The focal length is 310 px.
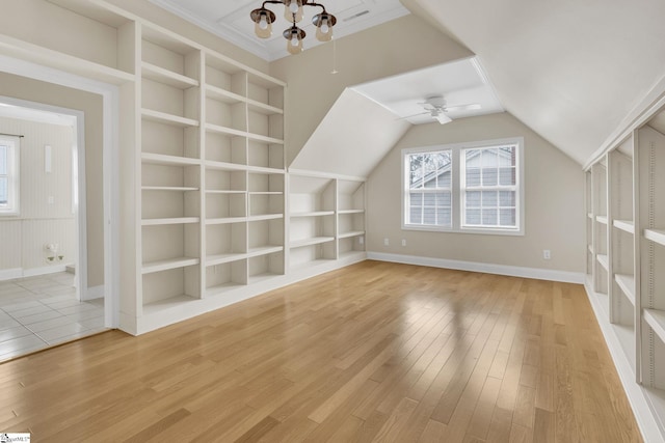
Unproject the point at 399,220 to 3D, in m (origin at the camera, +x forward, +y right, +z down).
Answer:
(6.25, 1.33, -0.02)

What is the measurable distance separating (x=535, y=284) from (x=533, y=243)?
751 mm

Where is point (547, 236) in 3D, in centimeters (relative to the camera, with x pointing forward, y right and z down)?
(486, 332, 23)

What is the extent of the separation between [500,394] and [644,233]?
126cm

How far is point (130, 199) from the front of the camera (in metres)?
2.94

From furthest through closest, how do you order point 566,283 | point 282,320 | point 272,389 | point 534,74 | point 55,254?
point 55,254 > point 566,283 > point 282,320 > point 534,74 > point 272,389

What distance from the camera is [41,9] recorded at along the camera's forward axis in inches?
97.7

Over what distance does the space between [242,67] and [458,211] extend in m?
4.18

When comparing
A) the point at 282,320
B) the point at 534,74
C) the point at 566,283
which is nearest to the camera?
the point at 534,74

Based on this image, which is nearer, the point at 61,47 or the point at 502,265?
the point at 61,47

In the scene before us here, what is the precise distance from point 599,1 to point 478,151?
4612 millimetres

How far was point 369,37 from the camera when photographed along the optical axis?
12.4 feet

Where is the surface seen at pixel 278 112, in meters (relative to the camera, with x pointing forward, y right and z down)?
(4.51, -0.77, -1.57)

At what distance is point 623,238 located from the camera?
254 centimetres

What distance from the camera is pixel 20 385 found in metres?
2.04

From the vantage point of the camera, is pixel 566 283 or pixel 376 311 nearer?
pixel 376 311

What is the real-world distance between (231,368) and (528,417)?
189 centimetres

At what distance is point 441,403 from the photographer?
6.08 ft

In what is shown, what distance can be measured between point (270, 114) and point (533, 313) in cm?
422

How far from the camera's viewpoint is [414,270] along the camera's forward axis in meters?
5.54

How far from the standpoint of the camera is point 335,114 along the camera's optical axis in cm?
433

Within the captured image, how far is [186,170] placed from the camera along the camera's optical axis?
361 cm
